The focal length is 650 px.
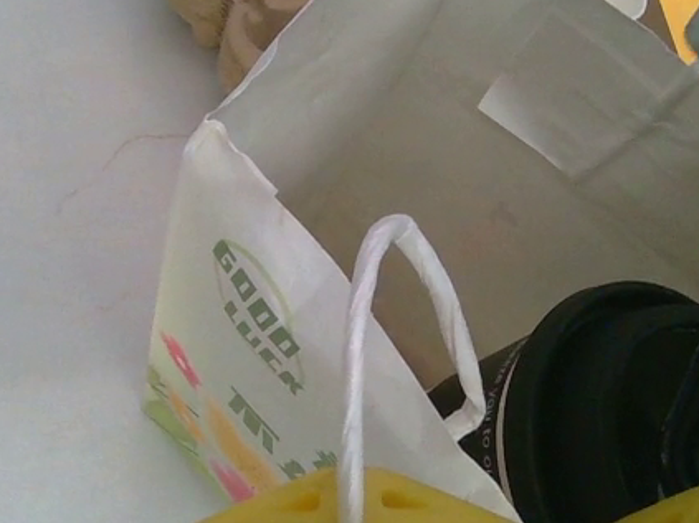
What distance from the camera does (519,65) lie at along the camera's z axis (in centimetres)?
19.1

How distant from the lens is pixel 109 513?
0.317 metres

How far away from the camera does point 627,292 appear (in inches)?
6.68

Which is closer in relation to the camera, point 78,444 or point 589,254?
point 589,254

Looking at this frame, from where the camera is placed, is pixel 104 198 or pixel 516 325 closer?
pixel 516 325

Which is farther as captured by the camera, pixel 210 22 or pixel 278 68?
pixel 210 22

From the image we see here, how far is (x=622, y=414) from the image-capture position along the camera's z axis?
0.470 feet

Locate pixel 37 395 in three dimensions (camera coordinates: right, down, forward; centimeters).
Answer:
(-16.0, 6.8, 32.8)

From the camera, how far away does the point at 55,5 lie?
0.429 m

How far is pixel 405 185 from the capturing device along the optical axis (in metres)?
0.259

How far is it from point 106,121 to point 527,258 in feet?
0.941

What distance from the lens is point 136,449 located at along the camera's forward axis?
0.333 meters

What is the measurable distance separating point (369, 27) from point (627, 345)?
102mm

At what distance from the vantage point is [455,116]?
0.717ft

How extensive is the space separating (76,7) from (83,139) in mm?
107

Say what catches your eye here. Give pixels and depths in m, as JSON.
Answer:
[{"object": "round black lid", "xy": [655, 395], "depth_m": 0.148}]

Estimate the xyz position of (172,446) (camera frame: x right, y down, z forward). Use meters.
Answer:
(-0.093, 0.097, 0.339)

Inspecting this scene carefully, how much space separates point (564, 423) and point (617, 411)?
0.46 inches
